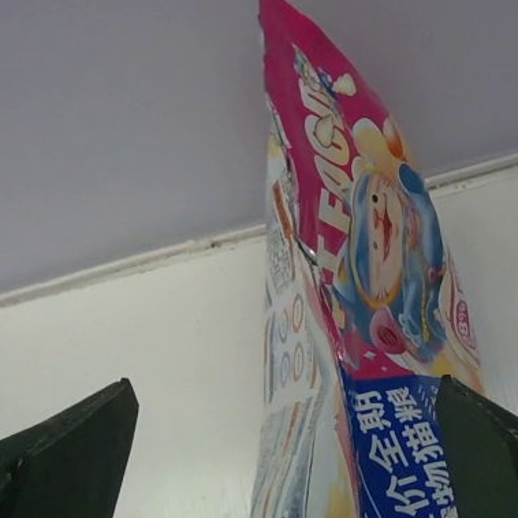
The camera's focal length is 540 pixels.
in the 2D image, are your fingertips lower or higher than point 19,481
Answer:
higher
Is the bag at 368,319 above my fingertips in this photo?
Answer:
yes
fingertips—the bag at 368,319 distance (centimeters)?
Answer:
15.1 centimeters
